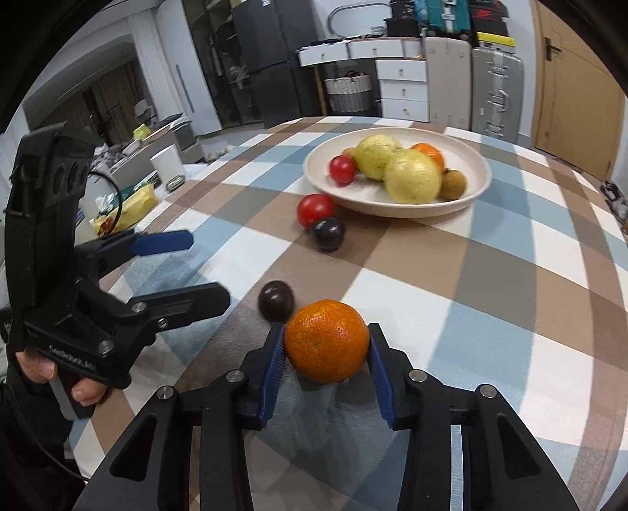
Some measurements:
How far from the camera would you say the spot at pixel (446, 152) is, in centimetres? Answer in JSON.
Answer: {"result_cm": 22.6}
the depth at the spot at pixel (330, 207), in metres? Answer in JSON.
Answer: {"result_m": 0.172}
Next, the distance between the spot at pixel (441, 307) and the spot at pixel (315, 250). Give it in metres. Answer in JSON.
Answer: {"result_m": 0.094}
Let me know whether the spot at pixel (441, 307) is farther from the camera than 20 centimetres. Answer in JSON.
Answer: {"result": false}
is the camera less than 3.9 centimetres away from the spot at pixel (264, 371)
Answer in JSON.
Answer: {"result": false}
